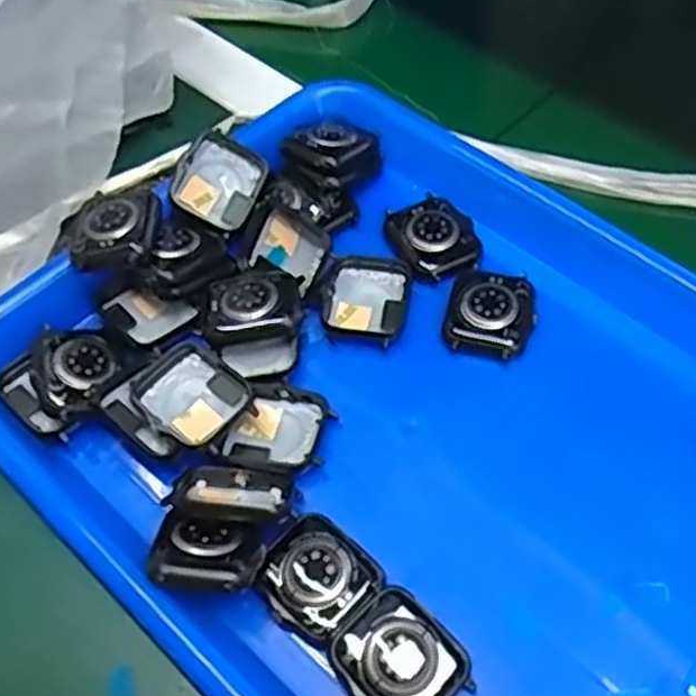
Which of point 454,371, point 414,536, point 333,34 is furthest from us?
point 333,34

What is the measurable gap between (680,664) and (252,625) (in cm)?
15.3

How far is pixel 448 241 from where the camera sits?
0.381m

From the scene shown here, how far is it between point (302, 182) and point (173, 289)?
0.084 meters

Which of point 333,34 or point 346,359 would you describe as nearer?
point 346,359

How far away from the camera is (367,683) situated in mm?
273

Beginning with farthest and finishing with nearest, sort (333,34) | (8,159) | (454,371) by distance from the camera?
(333,34) → (8,159) → (454,371)

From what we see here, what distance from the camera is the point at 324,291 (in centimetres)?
37.0

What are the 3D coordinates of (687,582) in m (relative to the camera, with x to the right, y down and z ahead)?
(0.126, 0.087, 0.296)

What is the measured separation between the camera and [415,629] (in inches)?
11.03

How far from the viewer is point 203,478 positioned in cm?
32.3

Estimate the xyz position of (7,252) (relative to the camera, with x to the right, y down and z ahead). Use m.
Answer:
(-0.161, -0.045, 0.399)

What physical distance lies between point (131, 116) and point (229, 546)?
246 mm

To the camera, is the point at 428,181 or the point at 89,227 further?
the point at 428,181

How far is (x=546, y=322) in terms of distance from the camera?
0.359 m

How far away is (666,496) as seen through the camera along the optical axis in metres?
0.312

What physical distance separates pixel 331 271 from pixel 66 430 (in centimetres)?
13.2

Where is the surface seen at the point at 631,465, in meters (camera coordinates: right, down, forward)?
(0.113, 0.047, 0.321)

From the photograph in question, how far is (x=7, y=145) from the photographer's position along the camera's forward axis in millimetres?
390

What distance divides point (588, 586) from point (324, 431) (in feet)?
0.388

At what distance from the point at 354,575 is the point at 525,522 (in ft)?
0.232

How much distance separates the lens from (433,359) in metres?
0.354
